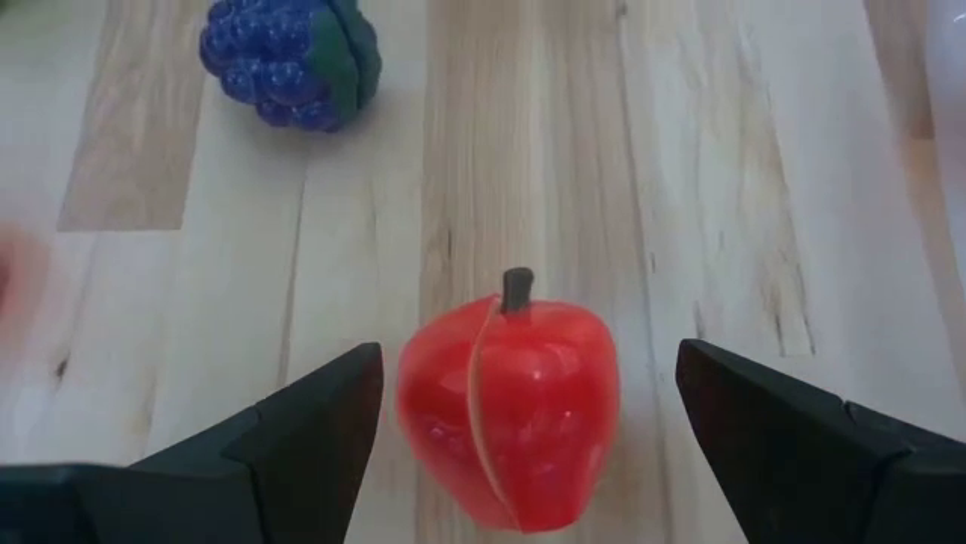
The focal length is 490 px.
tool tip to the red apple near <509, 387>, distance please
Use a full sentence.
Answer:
The straight-line distance between the gripper tips and the red apple near <509, 387> is 8 millimeters.
